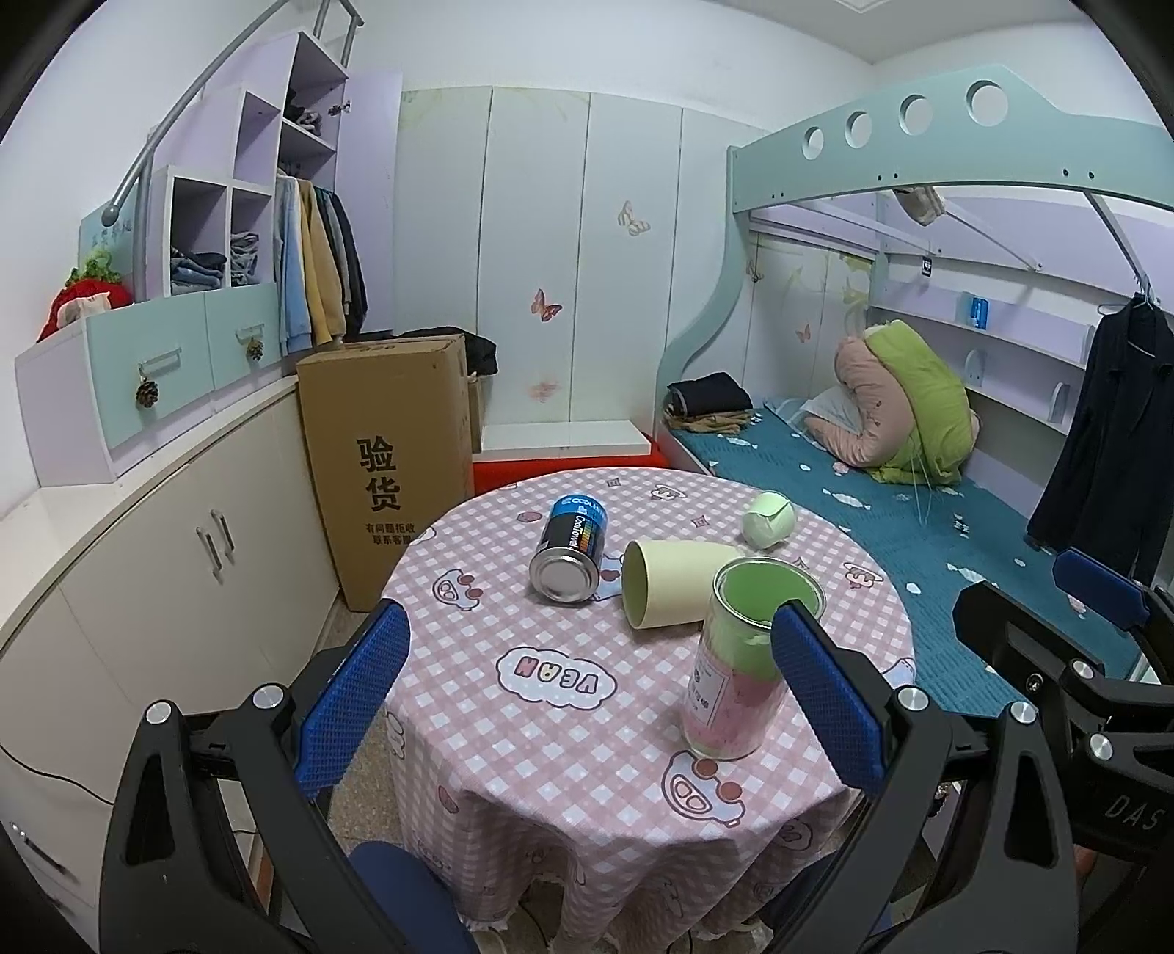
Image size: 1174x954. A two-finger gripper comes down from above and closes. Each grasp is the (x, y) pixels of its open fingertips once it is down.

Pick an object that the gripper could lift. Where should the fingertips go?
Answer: [[535, 543], [613, 550]]

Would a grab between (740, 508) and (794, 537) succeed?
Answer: Yes

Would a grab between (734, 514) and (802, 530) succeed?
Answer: Yes

